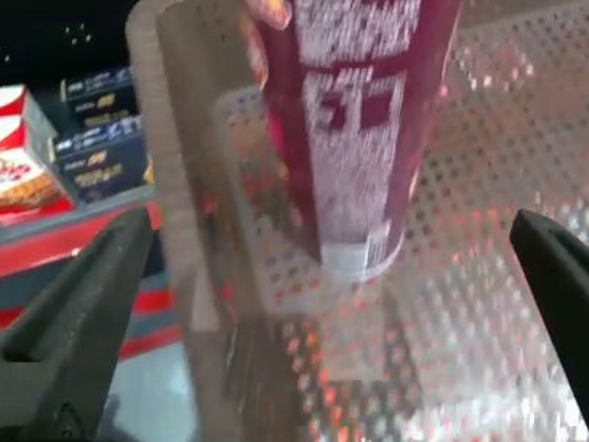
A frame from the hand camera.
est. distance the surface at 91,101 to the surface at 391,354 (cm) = 49.2
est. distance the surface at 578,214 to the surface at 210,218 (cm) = 22.1
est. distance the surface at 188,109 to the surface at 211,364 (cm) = 15.9
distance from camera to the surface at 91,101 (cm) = 58.0
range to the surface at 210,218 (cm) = 25.3
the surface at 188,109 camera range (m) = 0.287
